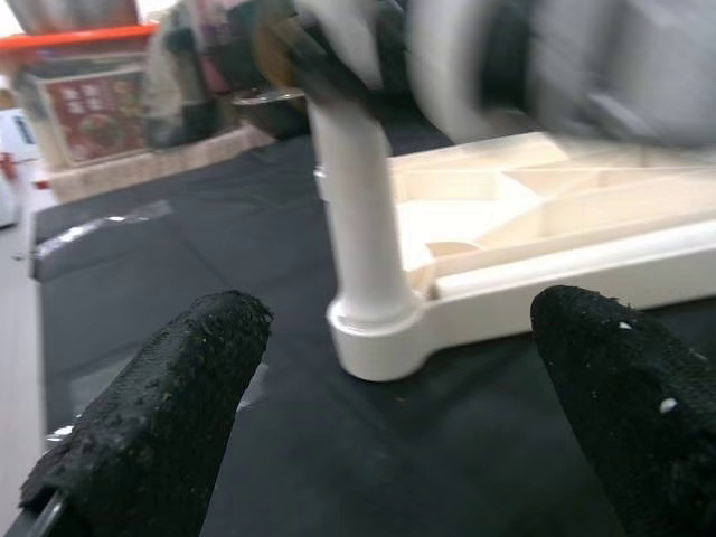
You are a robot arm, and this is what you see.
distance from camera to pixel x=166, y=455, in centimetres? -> 6.1 centimetres.
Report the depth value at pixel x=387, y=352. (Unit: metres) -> 0.236 metres.
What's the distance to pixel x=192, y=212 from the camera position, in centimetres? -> 56.9 centimetres.
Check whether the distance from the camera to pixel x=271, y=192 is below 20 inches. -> No.
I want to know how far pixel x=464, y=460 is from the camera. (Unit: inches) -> 7.7 inches.
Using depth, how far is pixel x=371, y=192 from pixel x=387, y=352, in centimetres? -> 8.4 centimetres.
